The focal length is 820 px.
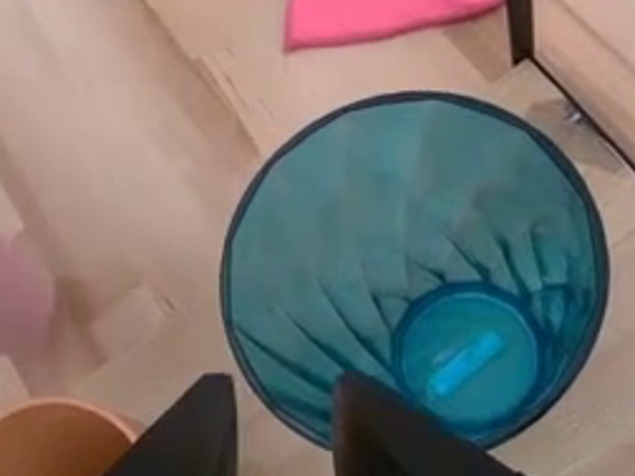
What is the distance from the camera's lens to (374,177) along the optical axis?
23.5 centimetres

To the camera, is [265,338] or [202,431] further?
[265,338]

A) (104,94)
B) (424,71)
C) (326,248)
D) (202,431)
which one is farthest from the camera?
(104,94)

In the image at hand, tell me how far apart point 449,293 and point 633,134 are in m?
0.12

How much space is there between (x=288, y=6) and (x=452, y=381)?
9.42 inches

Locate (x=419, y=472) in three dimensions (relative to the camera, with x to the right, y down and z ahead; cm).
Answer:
(1.0, 2.2, 7.9)

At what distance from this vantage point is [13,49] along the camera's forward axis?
1.709 ft

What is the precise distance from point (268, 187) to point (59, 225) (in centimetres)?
29.6

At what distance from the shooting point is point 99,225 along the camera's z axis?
462 millimetres

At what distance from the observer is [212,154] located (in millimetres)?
454

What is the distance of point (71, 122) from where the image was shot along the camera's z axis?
490 mm

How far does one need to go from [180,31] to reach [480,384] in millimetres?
278

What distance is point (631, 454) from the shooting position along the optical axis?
318 millimetres

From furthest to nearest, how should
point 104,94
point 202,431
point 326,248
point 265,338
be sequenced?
point 104,94 > point 326,248 > point 265,338 > point 202,431

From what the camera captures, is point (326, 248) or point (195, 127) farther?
point (195, 127)

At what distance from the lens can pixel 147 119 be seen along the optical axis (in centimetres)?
47.4

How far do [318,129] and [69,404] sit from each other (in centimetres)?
12.2

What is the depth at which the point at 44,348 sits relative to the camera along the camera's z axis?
0.45 m

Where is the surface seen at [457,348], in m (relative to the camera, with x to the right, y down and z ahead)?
(0.056, 0.045, 0.341)

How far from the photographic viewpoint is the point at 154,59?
485 millimetres

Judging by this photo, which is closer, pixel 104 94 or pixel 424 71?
pixel 424 71

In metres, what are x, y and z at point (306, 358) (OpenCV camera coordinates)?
(-0.004, 0.033, 0.225)

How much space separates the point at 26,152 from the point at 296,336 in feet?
1.08
